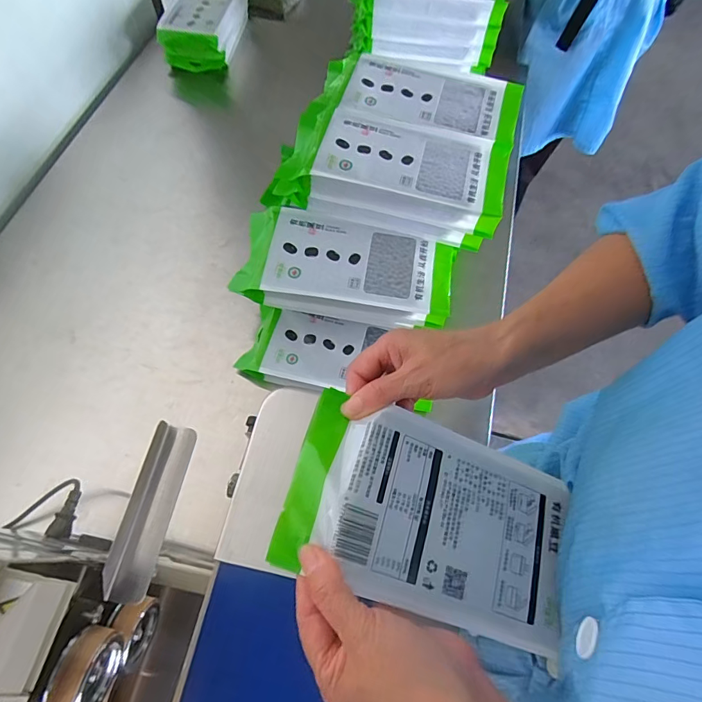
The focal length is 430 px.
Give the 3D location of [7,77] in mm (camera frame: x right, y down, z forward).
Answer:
(-553, -440, 693)

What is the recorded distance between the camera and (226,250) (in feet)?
2.257

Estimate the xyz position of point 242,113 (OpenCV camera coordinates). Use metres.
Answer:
(-0.235, -0.512, 0.929)

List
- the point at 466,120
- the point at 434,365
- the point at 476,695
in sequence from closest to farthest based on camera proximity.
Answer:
the point at 476,695 → the point at 434,365 → the point at 466,120

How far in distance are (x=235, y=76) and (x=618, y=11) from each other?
34.02 inches

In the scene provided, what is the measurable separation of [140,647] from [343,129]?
563 millimetres

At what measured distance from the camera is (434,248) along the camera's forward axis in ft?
1.791

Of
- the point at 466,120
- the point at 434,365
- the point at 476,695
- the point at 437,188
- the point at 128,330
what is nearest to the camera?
the point at 476,695

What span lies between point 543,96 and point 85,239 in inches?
43.76

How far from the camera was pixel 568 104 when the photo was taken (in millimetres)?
1132

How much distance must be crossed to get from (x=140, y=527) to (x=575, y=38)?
1.297 metres

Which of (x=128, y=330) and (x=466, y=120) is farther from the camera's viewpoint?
(x=128, y=330)

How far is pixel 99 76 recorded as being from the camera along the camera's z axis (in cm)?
84.0

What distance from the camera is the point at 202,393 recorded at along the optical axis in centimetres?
58.5

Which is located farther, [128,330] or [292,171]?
[128,330]

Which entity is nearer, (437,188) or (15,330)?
(437,188)

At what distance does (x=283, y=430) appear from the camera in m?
0.394

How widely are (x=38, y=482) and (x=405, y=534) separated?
48.6 centimetres

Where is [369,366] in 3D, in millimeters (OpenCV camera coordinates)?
(14, 11, 322)

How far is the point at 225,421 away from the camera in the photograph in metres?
0.566

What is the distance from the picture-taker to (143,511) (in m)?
0.350

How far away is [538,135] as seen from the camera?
1203mm

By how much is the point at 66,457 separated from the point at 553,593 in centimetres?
55.9
